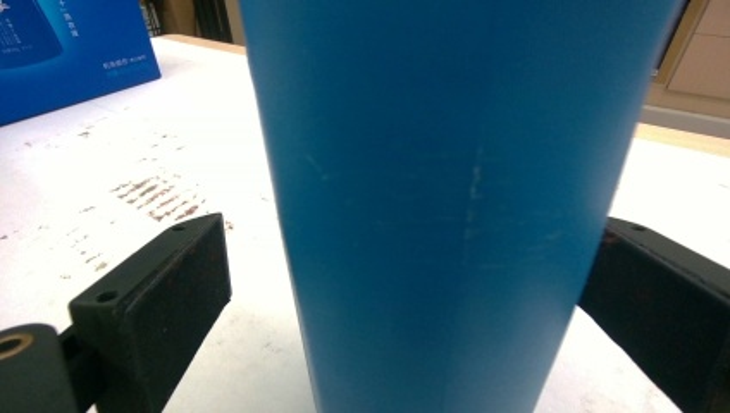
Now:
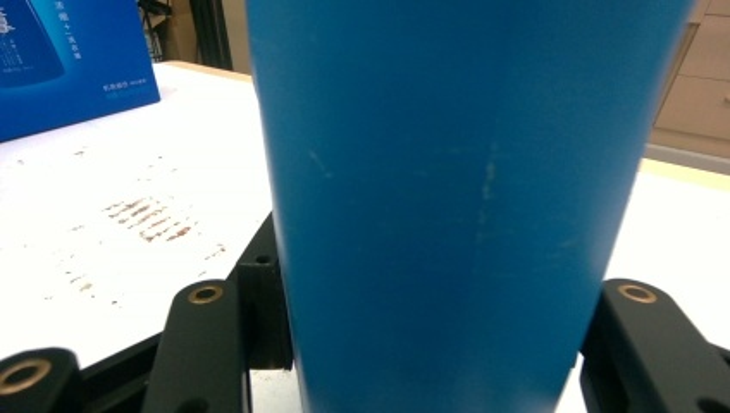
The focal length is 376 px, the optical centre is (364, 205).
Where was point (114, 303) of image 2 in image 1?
hidden
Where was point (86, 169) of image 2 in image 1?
[93, 150]
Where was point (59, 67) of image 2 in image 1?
[57, 46]
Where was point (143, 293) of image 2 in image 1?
hidden
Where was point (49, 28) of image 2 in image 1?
[43, 5]
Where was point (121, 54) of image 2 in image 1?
[118, 30]
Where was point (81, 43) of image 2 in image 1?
[78, 20]
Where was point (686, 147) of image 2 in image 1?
[700, 110]
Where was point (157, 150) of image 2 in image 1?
[161, 129]
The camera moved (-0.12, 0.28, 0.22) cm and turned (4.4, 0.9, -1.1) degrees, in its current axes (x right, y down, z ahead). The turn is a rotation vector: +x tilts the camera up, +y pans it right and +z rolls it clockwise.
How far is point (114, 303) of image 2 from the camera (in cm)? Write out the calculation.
Match in image 1: hidden, so can't triangulate
Depth ≈ 18.1 cm
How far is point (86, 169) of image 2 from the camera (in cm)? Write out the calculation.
Match in image 1: (93, 150)
Lens distortion: small
Corrected for the turn = (93, 150) rotated by (-4.4, -0.9, 1.1) degrees = (87, 174)
Parallax in y = 174 - 169 = 5 px, too small to triangulate
Depth ≈ 30.1 cm
